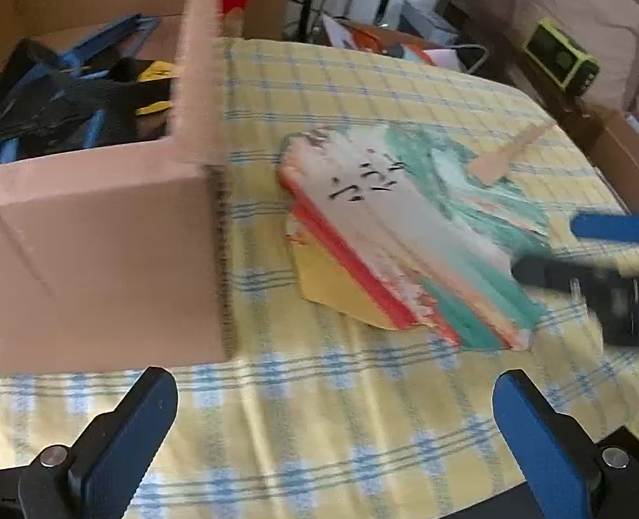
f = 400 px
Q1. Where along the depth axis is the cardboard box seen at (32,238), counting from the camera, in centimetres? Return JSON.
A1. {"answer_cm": 7.6}

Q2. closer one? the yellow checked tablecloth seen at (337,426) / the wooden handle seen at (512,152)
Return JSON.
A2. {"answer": "yellow checked tablecloth"}

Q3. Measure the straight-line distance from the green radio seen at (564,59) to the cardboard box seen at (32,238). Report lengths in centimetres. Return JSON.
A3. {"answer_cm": 76.5}

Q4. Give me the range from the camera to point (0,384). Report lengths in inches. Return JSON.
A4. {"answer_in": 5.2}

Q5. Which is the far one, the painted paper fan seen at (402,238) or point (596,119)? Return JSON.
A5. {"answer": "point (596,119)"}

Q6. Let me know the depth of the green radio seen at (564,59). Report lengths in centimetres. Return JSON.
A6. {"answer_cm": 54.3}

